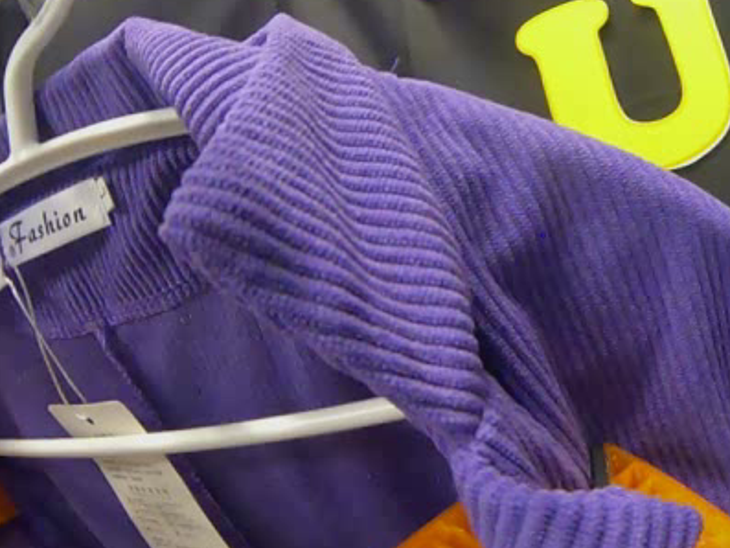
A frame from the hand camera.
nearer item, the garment at (501, 274) vs the point at (219, 361):
garment at (501, 274)
true distance the garment at (501, 274) to the point at (241, 449) (millimeters):
100
the point at (620, 357) distance to camera (millimeters):
136
the point at (414, 28) camera depth (millimeters):
987
the point at (602, 438) / the point at (510, 52) distance (millimeters):
857
farther from viewpoint the point at (510, 52) vs the point at (241, 449):
point at (510, 52)
3D dist the point at (414, 28) to the point at (219, 361) (millimeters):
982
